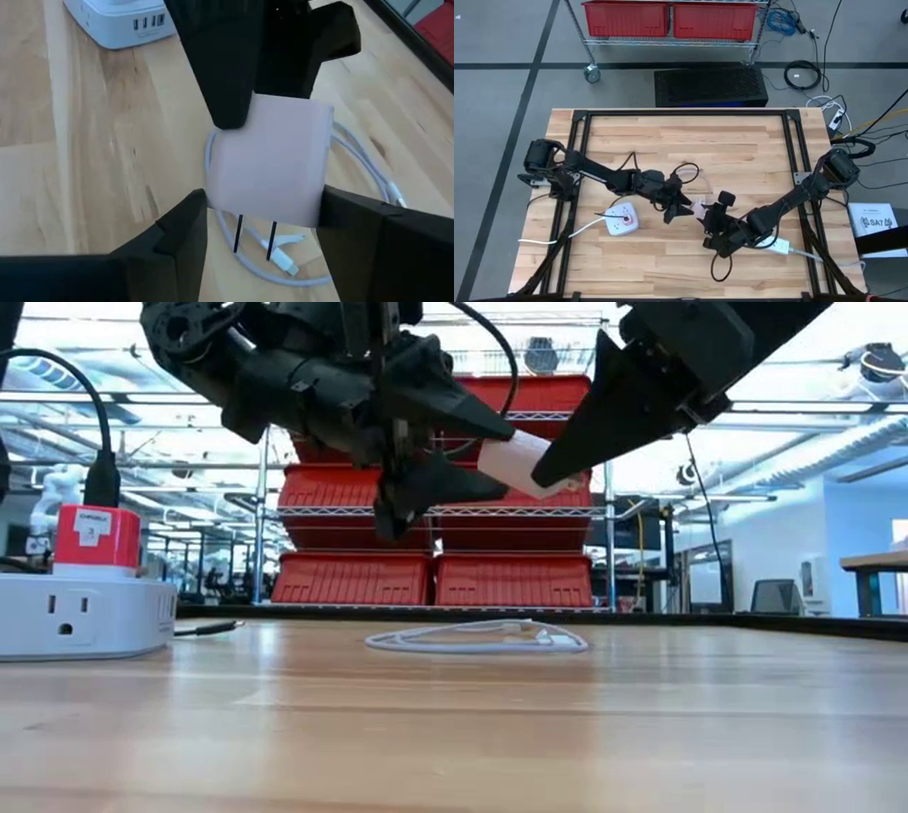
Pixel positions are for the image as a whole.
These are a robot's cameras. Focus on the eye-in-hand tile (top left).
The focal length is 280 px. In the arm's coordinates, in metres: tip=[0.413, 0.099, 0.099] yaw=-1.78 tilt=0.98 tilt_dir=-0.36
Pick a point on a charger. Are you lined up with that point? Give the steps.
Charger: at (270, 158)
Going straight down, the gripper lands at: (251, 197)
Offset right in the image ~ 0.002 m
Offset up in the image ~ 0.006 m
Image right, in the arm's axes = (cos(yaw), sin(yaw)) = (cos(-1.78), sin(-1.78)) = (-0.208, -0.978)
Image up, in the arm's axes = (-sin(yaw), cos(yaw)) = (0.978, -0.208)
Move = offset right * image right + offset up * image up = 0.002 * (-0.208, -0.978) + 0.006 * (0.978, -0.208) = (0.005, -0.003) m
Goal = tip + move = (0.413, 0.099) + (0.005, -0.003) = (0.418, 0.096) m
Distance to move = sqrt(0.005**2 + (-0.003)**2) = 0.006 m
Lined up (within 0.02 m)? 0.006 < 0.02, so yes
